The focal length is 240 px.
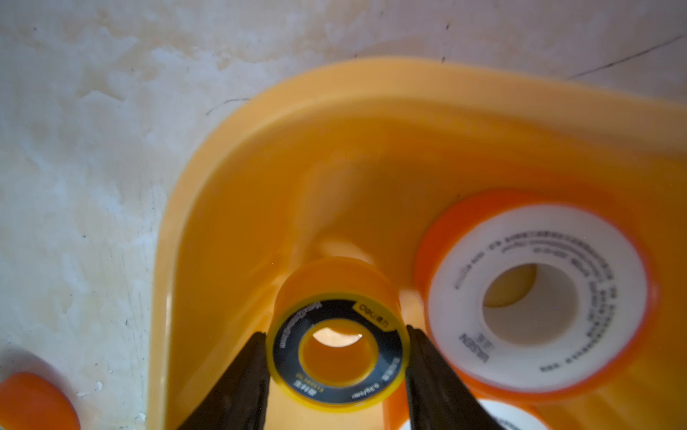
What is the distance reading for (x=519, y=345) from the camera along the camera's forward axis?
0.299 feet

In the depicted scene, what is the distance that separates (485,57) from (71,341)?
28.4 cm

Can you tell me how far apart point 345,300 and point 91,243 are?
16.2 centimetres

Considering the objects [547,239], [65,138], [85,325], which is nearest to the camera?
[547,239]

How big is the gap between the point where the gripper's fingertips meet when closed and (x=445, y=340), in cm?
4.2

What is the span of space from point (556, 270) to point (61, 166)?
242mm

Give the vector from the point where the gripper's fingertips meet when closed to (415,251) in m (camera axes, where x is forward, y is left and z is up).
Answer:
(0.017, -0.037, 0.032)

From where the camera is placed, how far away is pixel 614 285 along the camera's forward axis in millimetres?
81

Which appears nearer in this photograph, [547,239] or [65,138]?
[547,239]

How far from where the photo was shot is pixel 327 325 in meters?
0.083

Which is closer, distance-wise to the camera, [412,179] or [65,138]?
[412,179]

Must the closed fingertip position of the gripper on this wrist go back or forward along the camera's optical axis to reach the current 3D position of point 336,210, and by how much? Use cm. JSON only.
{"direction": "forward", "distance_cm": 1.8}

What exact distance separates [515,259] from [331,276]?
0.064m

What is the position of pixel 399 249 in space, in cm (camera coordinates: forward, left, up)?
(11.3, -3.0, -1.8)

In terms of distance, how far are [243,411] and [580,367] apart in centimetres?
11.3

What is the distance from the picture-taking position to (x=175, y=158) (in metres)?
0.124

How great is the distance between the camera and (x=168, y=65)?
11.5 cm

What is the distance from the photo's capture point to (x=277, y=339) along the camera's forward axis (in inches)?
3.29

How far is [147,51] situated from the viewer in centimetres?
11.5

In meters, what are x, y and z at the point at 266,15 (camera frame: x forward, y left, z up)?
(0.104, 0.030, 0.077)

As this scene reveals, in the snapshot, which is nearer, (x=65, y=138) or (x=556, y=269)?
(x=556, y=269)

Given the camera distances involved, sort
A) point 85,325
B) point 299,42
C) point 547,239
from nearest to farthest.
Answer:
point 547,239
point 299,42
point 85,325

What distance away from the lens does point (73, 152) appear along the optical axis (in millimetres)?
132

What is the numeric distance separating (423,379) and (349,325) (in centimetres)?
2.6

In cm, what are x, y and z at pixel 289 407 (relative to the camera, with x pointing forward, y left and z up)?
(14.1, 2.7, -11.0)

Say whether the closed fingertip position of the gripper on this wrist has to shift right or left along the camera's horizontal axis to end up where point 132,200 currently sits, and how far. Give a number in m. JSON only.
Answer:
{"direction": "left", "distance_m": 0.113}

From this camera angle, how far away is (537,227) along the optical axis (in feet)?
0.264
